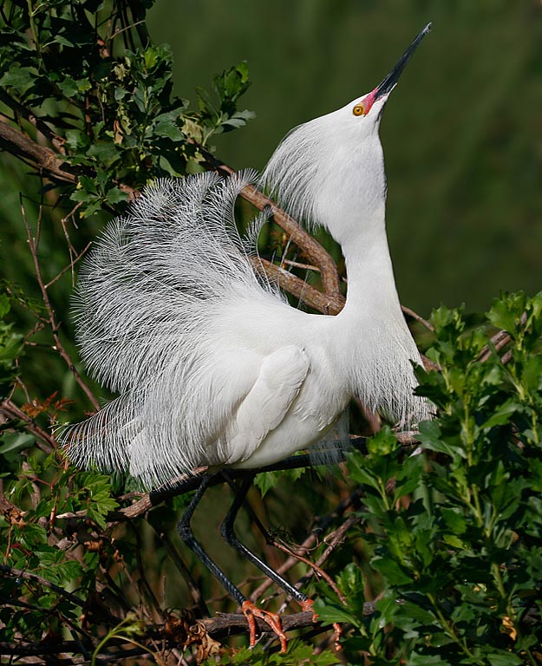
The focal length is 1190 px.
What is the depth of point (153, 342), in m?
1.132
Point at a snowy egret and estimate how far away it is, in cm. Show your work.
Location: (239, 324)
Opposite edges: (140, 480), (426, 29)
Span in the image = √((426 - 140)² + (480 - 29)²) = 534 px
True span ≈ 50.0 cm
Distance = focal length · true span / span in the image = 1190 · 50.0 / 534 = 111.4 cm
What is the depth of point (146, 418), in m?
1.109
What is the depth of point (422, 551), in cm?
74.7
